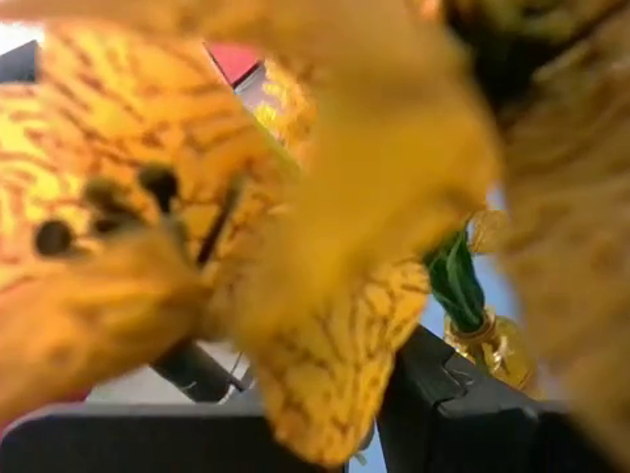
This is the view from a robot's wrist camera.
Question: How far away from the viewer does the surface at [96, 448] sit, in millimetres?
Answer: Roughly 35mm

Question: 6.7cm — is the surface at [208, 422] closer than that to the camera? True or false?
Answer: True

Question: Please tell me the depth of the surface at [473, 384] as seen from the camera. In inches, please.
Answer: Roughly 2.5in

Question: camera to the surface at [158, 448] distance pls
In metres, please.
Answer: Roughly 0.035m

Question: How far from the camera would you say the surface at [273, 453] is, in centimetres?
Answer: Roughly 3.6cm

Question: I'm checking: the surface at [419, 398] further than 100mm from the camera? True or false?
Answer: False

